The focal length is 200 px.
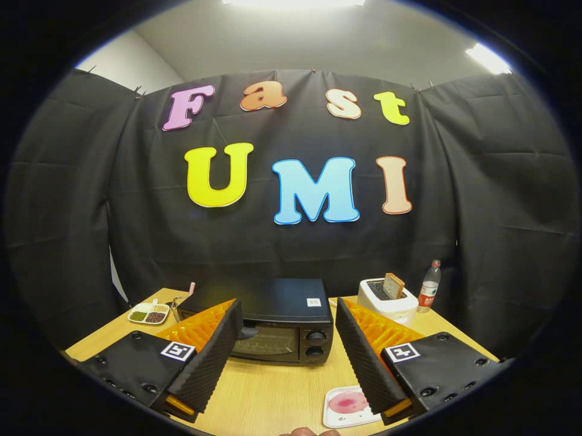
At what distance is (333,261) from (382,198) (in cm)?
37.3

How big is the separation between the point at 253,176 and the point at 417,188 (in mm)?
753

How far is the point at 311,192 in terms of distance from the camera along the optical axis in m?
0.78

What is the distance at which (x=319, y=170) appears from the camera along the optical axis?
0.78 metres

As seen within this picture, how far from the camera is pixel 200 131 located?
2.545 ft

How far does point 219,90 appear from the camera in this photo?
77.4 centimetres

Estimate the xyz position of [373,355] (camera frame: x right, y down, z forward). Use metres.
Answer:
(0.038, 0.073, 0.061)

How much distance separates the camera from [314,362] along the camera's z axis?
0.981 ft

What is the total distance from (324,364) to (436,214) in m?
0.87

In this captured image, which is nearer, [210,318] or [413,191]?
[210,318]

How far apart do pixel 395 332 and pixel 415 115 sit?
119.1cm

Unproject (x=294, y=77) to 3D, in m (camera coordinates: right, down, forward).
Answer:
(0.015, -0.867, 0.771)

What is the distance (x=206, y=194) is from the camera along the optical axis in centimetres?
77.3

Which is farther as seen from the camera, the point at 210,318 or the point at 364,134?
the point at 364,134

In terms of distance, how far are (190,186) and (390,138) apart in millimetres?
961

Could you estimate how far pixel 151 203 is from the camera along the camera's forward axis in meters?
0.76

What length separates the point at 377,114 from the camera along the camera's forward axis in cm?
77.6

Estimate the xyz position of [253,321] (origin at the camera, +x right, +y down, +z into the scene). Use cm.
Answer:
(-7.2, 22.7, 31.7)

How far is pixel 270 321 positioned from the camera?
31.9 cm

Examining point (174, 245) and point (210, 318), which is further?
point (174, 245)

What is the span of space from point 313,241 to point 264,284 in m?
0.35
